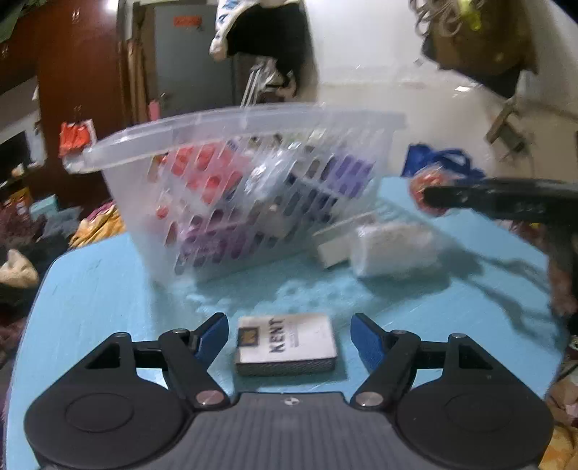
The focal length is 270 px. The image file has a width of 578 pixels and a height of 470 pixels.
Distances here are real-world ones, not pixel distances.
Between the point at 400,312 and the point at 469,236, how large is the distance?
0.598 ft

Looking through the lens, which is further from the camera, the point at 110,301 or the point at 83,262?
the point at 83,262

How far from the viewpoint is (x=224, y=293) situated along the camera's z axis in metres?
0.214

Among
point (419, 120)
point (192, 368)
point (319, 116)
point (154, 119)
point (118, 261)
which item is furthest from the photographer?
point (154, 119)

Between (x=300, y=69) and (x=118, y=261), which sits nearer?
(x=118, y=261)

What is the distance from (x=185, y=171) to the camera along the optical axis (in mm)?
165

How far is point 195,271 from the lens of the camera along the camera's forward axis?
0.216 metres

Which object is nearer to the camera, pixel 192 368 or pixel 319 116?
pixel 192 368

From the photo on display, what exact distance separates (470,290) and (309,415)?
0.212 meters

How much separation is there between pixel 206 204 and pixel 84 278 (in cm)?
17.8

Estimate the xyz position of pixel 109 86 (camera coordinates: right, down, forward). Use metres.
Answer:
(-1.476, -1.395, 1.507)

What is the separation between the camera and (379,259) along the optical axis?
0.638ft

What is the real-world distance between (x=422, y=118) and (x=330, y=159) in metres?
0.760

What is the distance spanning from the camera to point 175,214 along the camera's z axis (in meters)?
0.181

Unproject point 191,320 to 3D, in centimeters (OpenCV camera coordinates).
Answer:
(-7.3, 4.7, 18.8)

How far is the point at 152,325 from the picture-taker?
0.598 ft

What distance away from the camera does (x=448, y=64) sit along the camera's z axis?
0.401 m

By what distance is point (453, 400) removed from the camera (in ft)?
0.161

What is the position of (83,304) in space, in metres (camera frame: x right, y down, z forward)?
(-0.194, 0.045, 0.198)

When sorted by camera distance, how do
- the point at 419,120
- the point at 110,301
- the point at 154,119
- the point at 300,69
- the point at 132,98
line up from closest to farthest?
the point at 110,301 < the point at 419,120 < the point at 300,69 < the point at 132,98 < the point at 154,119

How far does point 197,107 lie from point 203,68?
1.400 ft

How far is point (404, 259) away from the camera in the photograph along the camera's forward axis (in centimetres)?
19.7

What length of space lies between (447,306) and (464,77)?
758 mm
